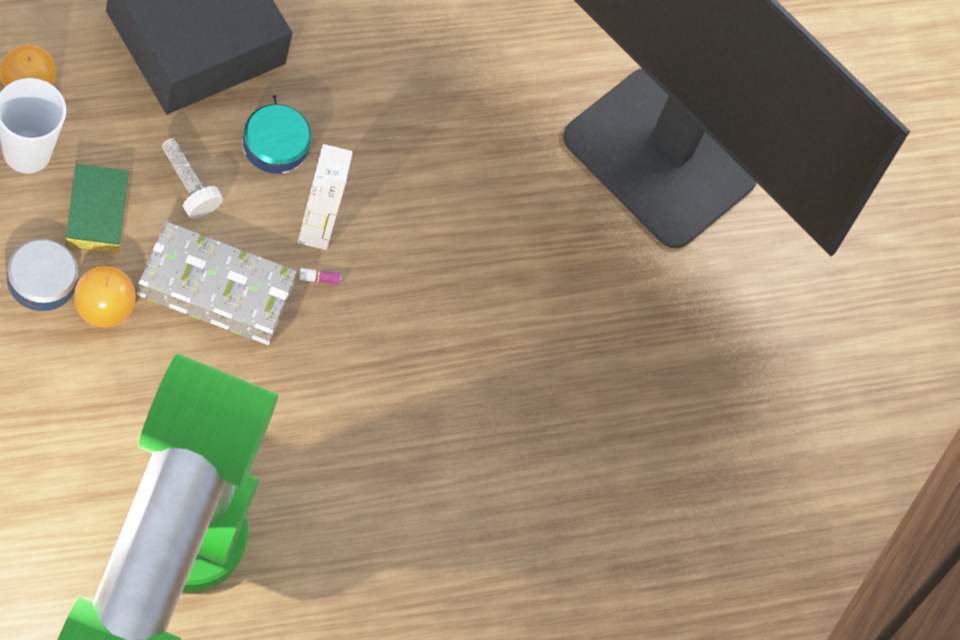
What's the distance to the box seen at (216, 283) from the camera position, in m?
3.93 metres

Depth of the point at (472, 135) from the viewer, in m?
4.12 metres

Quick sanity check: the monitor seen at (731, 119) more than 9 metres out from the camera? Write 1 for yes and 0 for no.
0

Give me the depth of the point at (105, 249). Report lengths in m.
3.96 metres

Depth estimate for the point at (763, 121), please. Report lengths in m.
3.89 metres

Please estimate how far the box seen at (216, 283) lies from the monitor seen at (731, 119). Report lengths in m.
0.66 metres

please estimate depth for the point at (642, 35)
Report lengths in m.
3.98 metres

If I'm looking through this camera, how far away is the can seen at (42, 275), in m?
3.90 metres

